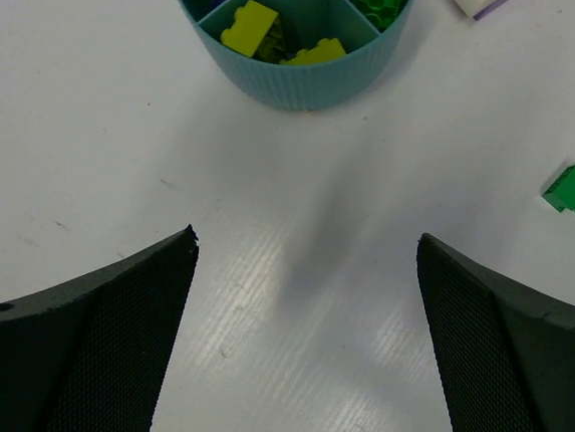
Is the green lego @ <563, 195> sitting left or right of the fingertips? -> right
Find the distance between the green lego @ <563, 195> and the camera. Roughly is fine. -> 28 cm
